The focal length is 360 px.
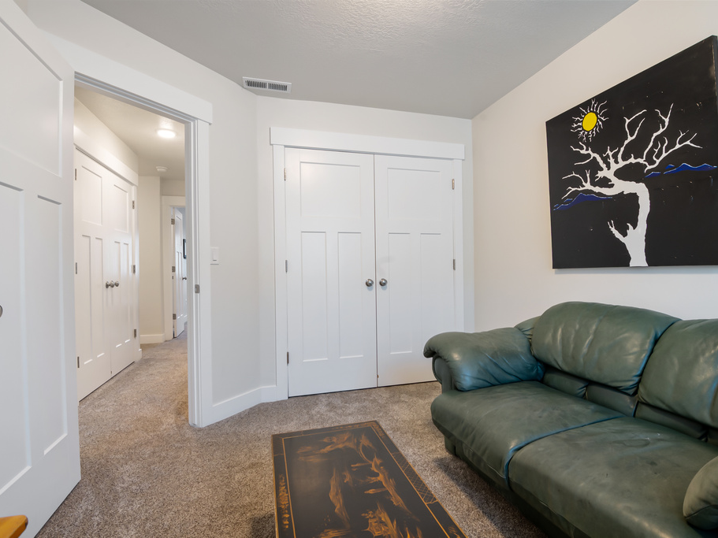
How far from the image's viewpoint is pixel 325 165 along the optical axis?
3.01 metres

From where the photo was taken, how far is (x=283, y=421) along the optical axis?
2.45m

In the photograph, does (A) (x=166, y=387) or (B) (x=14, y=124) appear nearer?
(B) (x=14, y=124)

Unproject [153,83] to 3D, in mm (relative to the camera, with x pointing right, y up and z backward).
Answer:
(-1237, 1116, -2174)

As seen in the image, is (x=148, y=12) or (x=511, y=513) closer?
(x=511, y=513)

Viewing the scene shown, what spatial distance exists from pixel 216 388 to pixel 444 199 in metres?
2.44

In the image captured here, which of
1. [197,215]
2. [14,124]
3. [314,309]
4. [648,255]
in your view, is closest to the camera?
[14,124]

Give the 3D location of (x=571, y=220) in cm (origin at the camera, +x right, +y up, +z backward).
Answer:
(138, 31, -226)

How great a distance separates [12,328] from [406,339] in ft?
8.36

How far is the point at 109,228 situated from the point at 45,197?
238 cm

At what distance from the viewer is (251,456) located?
201cm

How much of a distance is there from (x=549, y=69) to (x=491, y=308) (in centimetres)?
187

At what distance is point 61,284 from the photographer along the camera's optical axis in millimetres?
1664

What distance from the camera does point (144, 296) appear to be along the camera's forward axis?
5293 millimetres

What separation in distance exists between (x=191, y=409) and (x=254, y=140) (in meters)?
2.04

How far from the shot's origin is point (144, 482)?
5.88ft

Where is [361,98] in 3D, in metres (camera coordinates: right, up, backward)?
(0.02, 1.42, -2.95)

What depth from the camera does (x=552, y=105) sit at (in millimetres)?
2435

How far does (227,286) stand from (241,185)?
772 mm

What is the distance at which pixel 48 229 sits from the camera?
157 centimetres

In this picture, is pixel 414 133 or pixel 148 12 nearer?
pixel 148 12

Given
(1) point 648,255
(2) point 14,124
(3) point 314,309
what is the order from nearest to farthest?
(2) point 14,124 < (1) point 648,255 < (3) point 314,309

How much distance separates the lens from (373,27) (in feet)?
6.86
